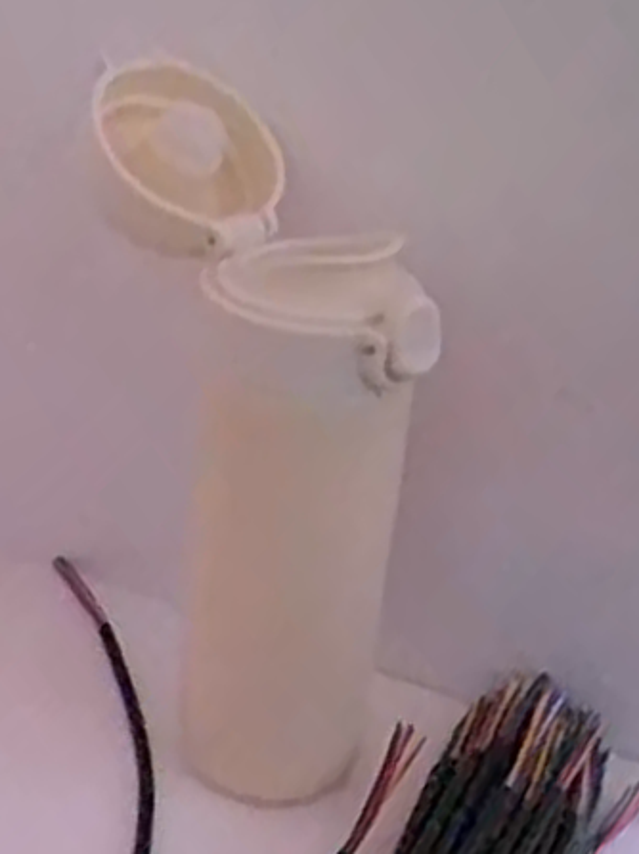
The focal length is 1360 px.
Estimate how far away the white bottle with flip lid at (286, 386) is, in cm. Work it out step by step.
Opposite edges: (190, 62), (296, 801)
Physical size ≈ 23.4 cm
Apparent size = √((296 − 190)² + (801 − 62)²) = 747 px
Distance from the camera = focal length × physical size / apparent size = 1360 × 23.4 / 747 = 42.6 cm
